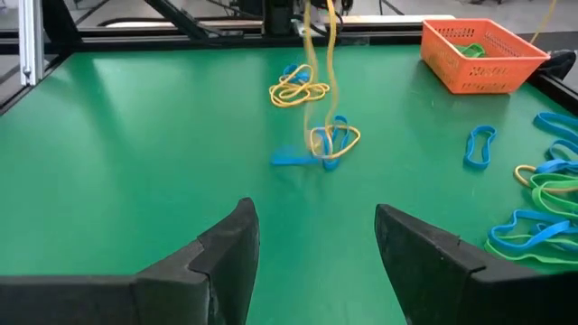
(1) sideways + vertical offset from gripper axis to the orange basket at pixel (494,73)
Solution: 25.0 centimeters to the right, 3.4 centimeters up
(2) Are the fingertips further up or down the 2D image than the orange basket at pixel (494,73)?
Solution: down
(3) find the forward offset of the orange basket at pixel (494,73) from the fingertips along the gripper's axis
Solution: 29.7 centimeters
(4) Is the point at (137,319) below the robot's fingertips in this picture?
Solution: yes
